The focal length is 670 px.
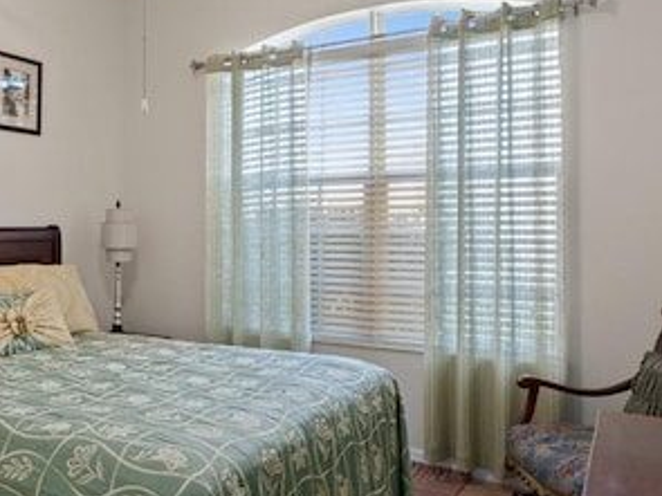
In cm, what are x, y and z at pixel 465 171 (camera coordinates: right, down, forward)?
(67, -41, 366)

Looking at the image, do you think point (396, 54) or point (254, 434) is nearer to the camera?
point (254, 434)

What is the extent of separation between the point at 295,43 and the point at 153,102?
118 centimetres

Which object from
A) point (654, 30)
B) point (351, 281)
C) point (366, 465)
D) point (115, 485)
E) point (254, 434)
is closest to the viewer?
point (115, 485)

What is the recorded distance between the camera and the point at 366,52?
13.0 feet

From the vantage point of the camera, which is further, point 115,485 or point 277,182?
point 277,182

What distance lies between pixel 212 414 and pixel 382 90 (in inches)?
93.9

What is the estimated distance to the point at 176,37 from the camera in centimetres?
450

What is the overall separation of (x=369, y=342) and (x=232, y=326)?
0.88 metres

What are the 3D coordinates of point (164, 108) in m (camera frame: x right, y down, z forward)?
(-1.18, -0.98, 4.54)

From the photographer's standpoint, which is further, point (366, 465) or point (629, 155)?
point (629, 155)

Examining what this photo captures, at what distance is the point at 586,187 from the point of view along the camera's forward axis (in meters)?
3.54

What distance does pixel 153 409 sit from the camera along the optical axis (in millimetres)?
2227

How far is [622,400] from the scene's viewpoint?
3529 millimetres

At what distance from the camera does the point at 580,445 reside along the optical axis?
9.79ft

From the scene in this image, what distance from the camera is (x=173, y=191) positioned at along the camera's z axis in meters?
4.54

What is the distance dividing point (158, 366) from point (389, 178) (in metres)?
1.80

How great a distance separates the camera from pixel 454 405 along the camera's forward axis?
3817 millimetres

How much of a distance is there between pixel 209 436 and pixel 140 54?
3.45m

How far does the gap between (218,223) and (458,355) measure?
167cm

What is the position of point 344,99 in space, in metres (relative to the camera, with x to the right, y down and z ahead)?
(0.06, -0.90, 4.08)

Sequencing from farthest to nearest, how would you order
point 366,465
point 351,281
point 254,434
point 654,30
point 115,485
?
point 351,281, point 654,30, point 366,465, point 254,434, point 115,485

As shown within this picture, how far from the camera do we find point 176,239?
4545 mm
